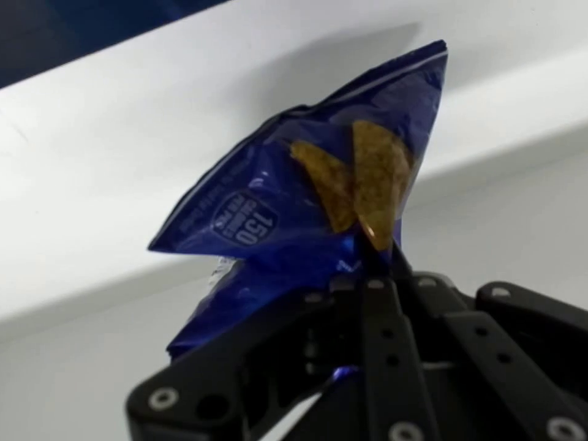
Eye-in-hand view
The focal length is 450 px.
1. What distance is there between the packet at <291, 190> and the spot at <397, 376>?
about 77 mm
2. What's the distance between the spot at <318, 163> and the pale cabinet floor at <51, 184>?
about 162 mm
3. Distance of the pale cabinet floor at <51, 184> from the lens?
about 236 mm
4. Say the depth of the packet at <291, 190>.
about 146 mm
